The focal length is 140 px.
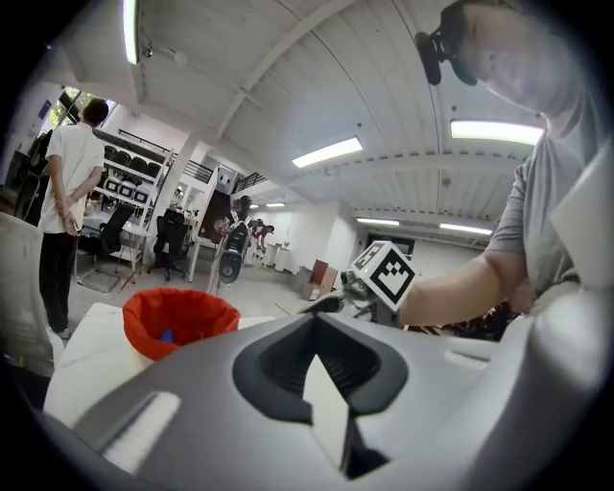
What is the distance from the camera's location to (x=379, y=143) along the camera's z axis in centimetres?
175.8

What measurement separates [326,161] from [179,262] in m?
3.432

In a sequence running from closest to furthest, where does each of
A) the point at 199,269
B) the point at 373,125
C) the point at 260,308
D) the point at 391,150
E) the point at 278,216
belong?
the point at 373,125, the point at 391,150, the point at 260,308, the point at 199,269, the point at 278,216

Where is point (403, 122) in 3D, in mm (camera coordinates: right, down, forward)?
(1119, -1477, 1266)

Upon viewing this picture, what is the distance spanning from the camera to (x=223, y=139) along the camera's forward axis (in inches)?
93.95

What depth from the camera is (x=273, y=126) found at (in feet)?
6.441

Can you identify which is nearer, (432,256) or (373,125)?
(373,125)

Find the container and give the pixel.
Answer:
(179,321)

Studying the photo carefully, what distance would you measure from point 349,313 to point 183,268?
10.827 feet

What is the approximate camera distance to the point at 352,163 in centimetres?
242.2

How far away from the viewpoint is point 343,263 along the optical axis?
4.705 meters

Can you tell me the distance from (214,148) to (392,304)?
144.38 inches

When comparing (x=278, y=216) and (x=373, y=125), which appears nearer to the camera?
(x=373, y=125)

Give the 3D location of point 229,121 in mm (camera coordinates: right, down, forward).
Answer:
(-1472, -2204, 1930)

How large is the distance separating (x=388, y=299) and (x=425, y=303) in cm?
9.9

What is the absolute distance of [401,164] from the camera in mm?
1806

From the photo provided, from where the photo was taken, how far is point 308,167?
9.779 feet

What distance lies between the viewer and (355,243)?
5.028 meters
